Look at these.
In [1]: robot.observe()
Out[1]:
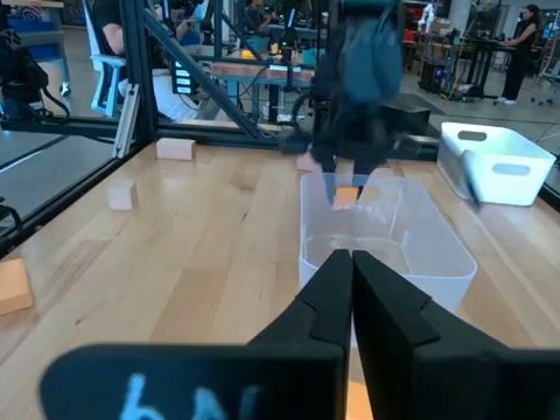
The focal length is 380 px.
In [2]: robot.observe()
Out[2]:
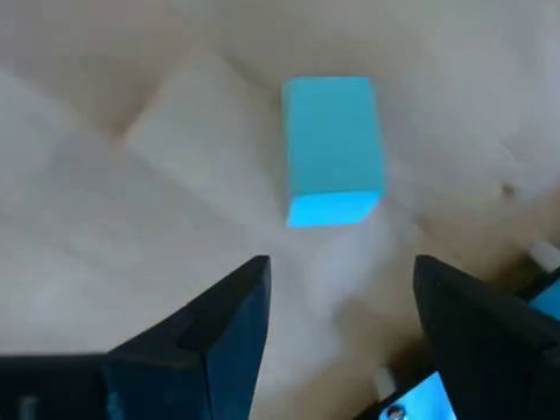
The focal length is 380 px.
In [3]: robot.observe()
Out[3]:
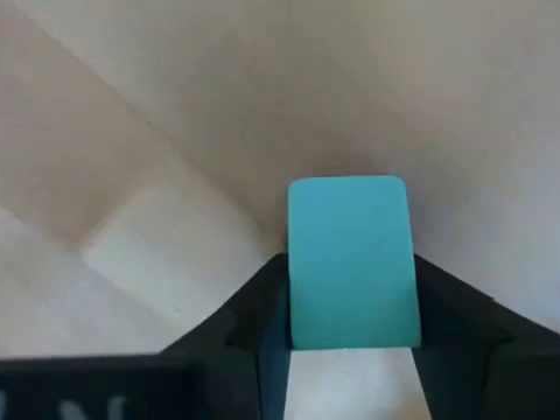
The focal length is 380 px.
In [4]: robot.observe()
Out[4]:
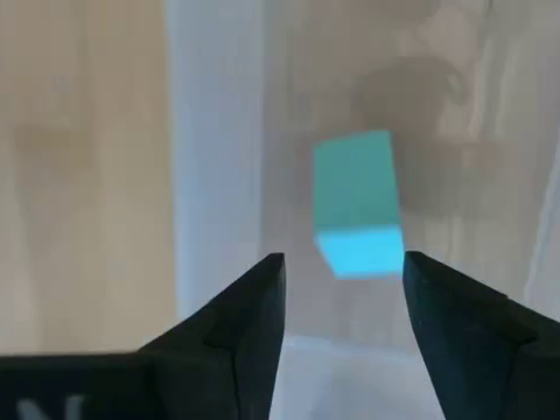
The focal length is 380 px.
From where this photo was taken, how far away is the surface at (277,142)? 0.162 m
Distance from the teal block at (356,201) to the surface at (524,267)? 0.082 m
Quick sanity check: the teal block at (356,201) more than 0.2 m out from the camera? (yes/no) No
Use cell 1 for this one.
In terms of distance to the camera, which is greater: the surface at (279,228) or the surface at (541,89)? The surface at (541,89)
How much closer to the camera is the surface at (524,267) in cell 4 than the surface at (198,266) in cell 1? 0.258 m
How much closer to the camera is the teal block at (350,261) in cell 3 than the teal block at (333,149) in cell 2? 0.033 m
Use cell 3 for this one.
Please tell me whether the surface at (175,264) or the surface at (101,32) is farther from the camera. The surface at (175,264)
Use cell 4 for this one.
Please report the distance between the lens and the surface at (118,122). 0.180 m
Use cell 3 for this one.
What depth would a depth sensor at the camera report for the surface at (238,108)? 0.096 m
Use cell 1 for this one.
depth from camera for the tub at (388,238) 0.466 m
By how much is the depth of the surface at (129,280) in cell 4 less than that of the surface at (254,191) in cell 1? 0.379 m
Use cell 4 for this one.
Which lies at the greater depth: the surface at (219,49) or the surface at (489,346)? The surface at (219,49)
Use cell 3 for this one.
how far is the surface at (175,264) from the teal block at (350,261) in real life 0.057 m
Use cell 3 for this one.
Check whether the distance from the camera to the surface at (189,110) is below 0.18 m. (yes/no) Yes
